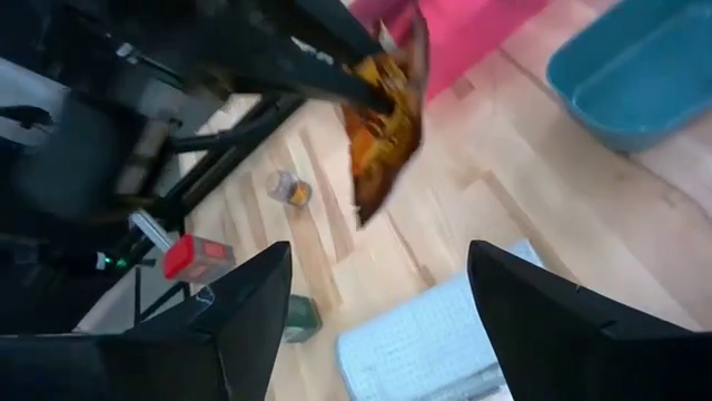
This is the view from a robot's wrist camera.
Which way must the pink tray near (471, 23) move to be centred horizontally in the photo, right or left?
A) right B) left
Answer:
B) left
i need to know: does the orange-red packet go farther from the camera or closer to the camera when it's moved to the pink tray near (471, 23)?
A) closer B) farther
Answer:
B) farther
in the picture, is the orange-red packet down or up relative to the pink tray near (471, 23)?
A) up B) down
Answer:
B) down
